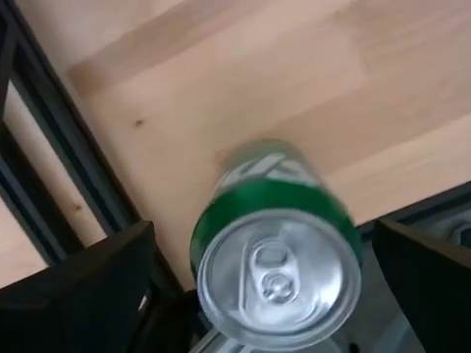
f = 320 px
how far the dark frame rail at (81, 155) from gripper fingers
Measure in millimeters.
161 millimeters
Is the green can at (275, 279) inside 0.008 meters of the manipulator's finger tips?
No
